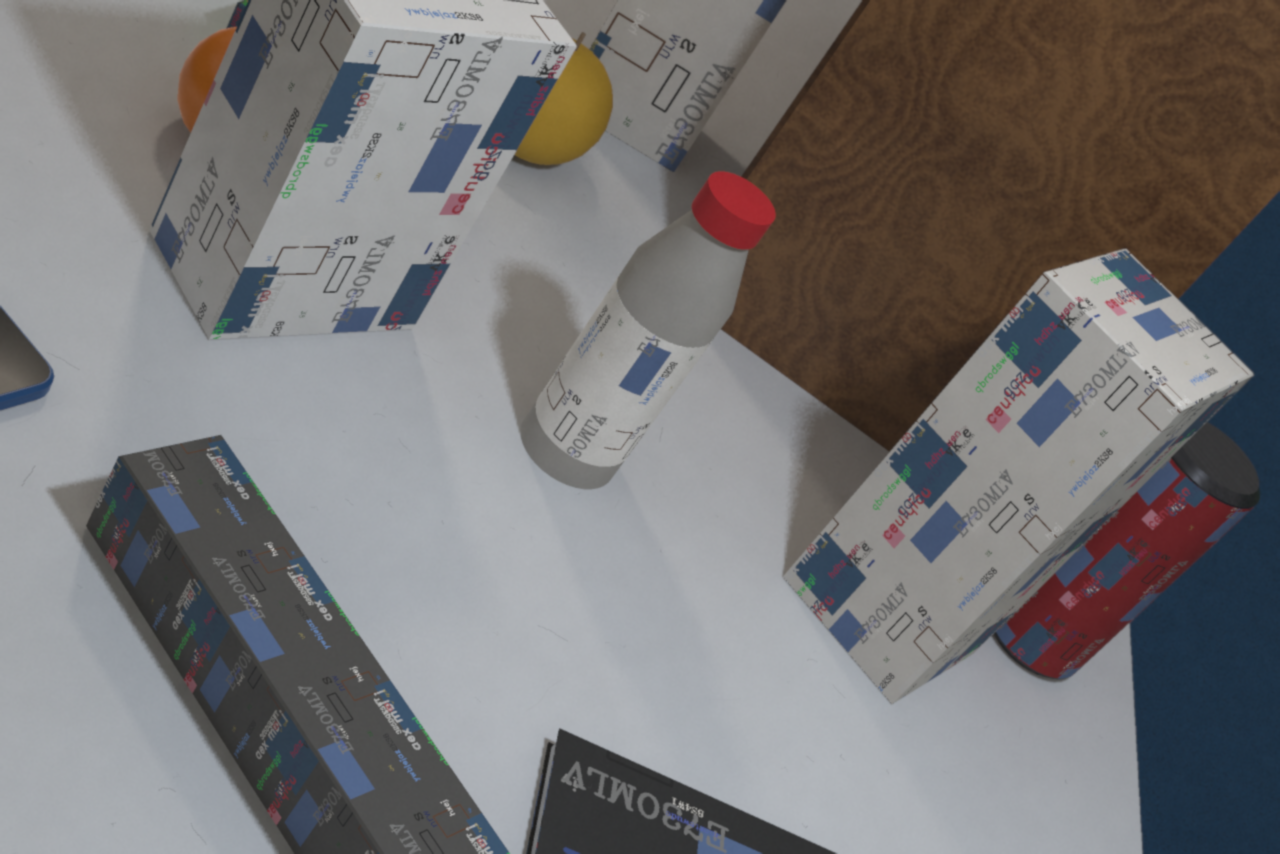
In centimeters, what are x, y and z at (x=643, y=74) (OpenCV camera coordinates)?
(0.2, -19.1, 93.2)

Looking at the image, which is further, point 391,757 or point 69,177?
point 69,177

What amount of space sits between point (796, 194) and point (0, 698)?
0.448m

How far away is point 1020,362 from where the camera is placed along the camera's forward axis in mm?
664

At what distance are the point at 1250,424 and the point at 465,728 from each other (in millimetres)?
2751

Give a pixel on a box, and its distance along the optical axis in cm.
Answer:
[1014, 468], 67.5 cm

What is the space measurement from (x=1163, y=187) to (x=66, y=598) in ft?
1.614

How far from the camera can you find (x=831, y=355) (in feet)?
2.820

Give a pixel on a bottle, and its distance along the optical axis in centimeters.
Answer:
(646, 335), 67.8 centimeters

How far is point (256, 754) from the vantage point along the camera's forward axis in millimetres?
542

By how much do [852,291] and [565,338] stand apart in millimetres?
145

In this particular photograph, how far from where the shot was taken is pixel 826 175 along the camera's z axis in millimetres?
815

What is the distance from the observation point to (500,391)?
75.0 centimetres

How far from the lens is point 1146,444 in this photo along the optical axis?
0.639m

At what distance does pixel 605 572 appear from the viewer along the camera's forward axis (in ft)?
2.306

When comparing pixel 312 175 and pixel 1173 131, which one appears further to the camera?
pixel 1173 131

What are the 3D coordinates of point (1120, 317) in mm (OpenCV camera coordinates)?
(183, -42, 654)

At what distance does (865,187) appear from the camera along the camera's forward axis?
81.1 cm

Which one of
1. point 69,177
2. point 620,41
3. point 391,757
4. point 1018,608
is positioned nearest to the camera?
point 391,757
